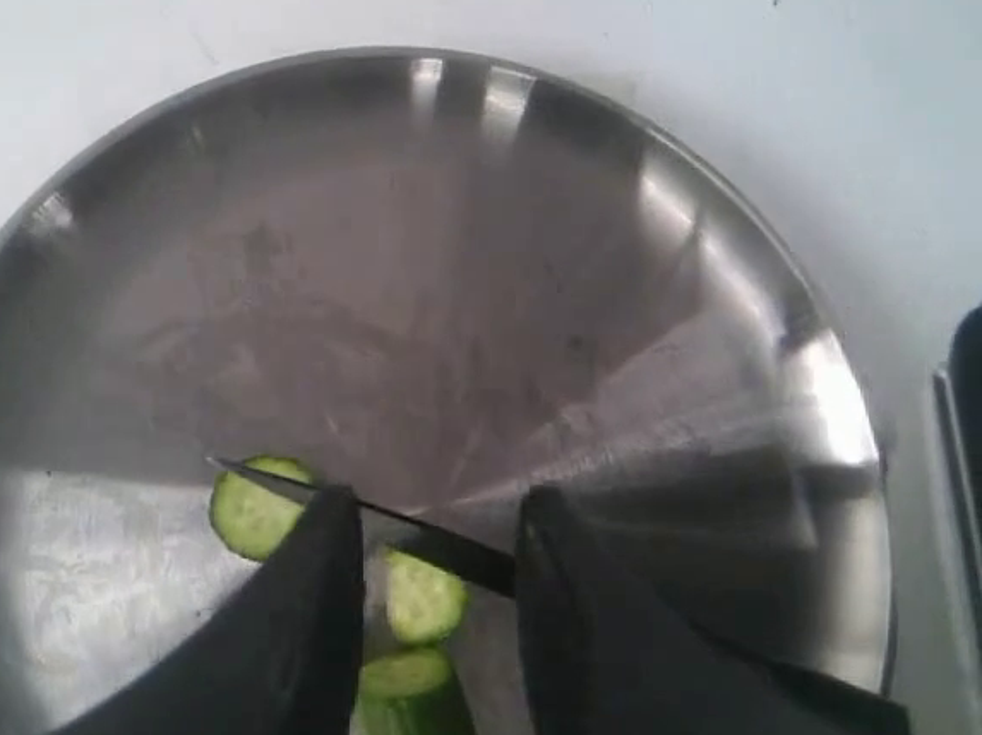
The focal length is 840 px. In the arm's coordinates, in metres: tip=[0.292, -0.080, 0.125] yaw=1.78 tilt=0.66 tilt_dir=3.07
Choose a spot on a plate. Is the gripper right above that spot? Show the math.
Plate: at (401, 259)
Spot straight below the gripper: (351, 551)
Error right in the image ≈ 0.012 m
Error up in the image ≈ 0.082 m
Image right, in the arm's axes = (cos(yaw), sin(yaw)) = (cos(1.78), sin(1.78)) = (-0.208, 0.978)
Image up, in the arm's axes = (-sin(yaw), cos(yaw)) = (-0.978, -0.208)
Move = error right × image right + error up × image up = 0.012 × (-0.208, 0.978) + 0.082 × (-0.978, -0.208) = (-0.083, -0.005) m
Target = tip + move = (0.292, -0.080) + (-0.083, -0.005) = (0.209, -0.085) m
Length of the move = √((-0.083)² + (-0.005)²) = 0.083 m
Lined up (within 0.02 m)? 0.083 ≥ 0.02, so no
